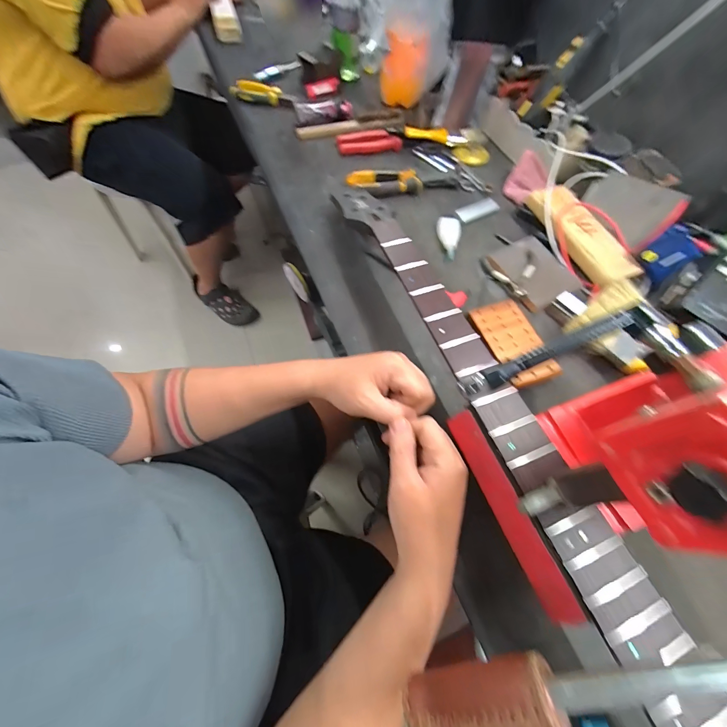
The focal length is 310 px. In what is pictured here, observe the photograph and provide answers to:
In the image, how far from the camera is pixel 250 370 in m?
0.39

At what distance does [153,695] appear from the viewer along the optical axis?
0.20 m

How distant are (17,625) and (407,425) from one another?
0.28 metres

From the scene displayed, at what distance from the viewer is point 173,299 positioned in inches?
68.06

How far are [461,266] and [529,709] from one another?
1.618ft

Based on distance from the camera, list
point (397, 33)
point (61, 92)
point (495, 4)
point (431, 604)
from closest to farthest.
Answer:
point (431, 604) → point (495, 4) → point (397, 33) → point (61, 92)

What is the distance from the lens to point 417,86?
2.521 ft

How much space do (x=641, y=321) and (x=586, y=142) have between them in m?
0.59

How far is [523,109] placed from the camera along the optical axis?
23.87 inches

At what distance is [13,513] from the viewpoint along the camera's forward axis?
0.615ft

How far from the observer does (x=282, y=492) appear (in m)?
0.50

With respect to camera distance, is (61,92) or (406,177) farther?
(61,92)

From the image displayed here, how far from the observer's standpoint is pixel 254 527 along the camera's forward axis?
42.6 centimetres

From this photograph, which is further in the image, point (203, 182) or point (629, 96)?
point (203, 182)

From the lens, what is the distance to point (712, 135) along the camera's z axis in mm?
449

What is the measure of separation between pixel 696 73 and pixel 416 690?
78.7 centimetres

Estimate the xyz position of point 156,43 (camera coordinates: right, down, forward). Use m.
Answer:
(-0.599, -0.926, 0.910)

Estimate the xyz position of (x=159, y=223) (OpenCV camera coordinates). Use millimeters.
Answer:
(-787, -542, 1217)

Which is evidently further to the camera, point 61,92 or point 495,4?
point 61,92

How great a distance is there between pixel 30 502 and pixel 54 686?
9.9cm

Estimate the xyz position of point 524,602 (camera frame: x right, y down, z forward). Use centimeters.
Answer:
(15.9, 23.6, 31.0)

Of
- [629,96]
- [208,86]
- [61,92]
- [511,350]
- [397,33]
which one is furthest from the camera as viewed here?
[208,86]

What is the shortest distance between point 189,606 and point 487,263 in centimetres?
54.6
